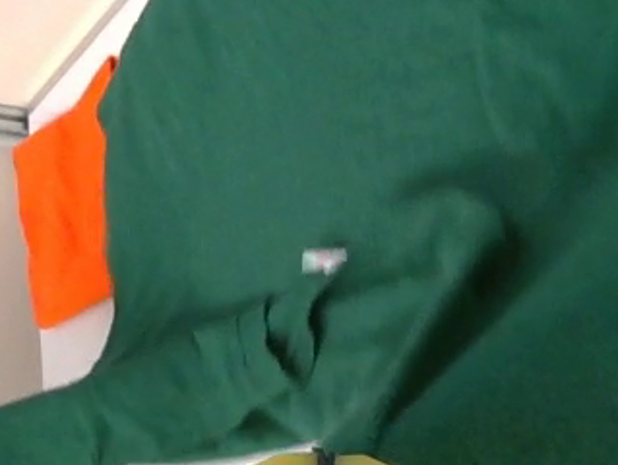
please estimate depth for point (51, 26)
0.814m.
Could you tell me how far apart point (51, 26) and point (146, 272) really are?
0.345m.
Say how much deeper point (186, 16) sits than point (310, 111).
0.104m.
Of point (146, 272) and point (285, 365), which has the smaller depth?
Point (285, 365).
Distance between point (310, 111) and point (285, 365) please
0.159m.
depth from camera for point (117, 254)
0.665m.
What's the depth of point (130, 130) in this frame?
0.649m.
